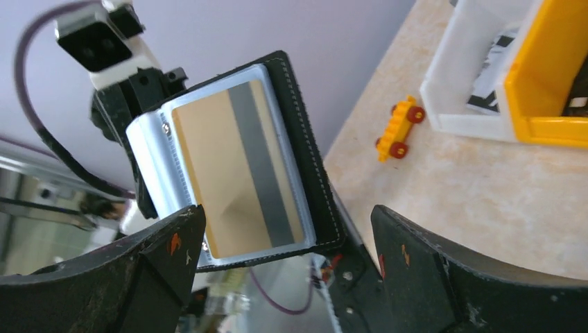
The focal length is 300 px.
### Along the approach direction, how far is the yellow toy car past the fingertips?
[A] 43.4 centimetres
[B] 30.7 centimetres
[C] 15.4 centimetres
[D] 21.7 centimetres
[B]

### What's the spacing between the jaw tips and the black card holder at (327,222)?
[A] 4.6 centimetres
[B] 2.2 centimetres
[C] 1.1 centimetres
[B]

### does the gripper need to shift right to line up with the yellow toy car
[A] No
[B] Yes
[B]

